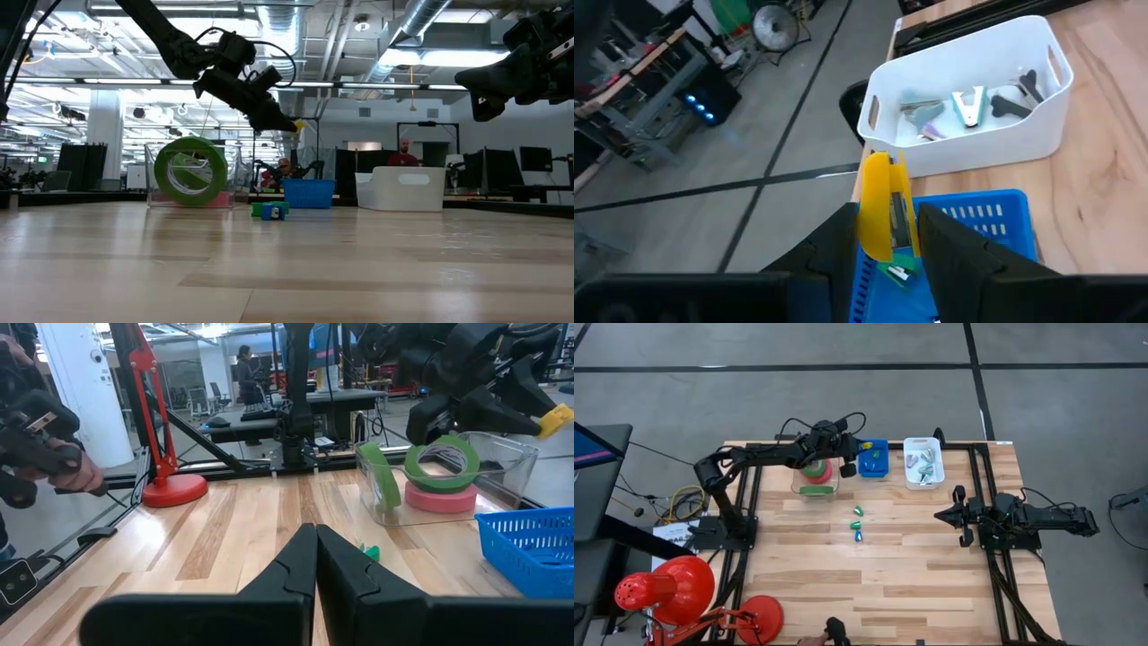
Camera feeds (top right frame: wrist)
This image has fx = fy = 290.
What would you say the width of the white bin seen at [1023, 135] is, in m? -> Approximately 0.185 meters
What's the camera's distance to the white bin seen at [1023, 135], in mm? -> Approximately 257 millimeters
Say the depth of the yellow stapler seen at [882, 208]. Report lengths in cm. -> Approximately 10.3 centimeters
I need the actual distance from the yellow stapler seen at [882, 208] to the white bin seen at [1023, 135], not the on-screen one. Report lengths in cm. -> Approximately 21.0 centimeters
